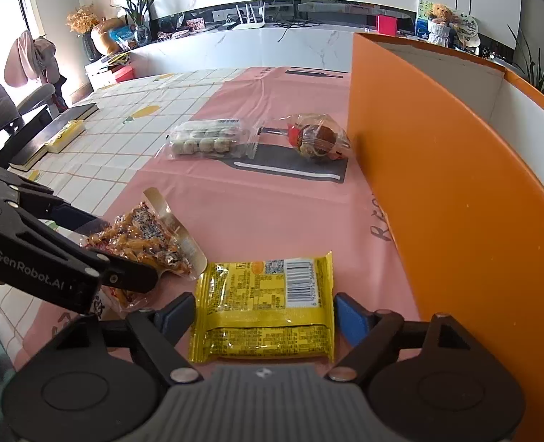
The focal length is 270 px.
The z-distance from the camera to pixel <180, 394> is 0.046 m.
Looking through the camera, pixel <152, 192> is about 0.200 m away.
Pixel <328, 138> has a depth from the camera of 0.227 m.
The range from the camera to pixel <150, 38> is 1.645 m.
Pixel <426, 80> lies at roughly 0.108 m from the camera.
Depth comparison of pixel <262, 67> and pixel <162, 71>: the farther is pixel <162, 71>.
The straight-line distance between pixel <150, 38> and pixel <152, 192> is 2.239 m.
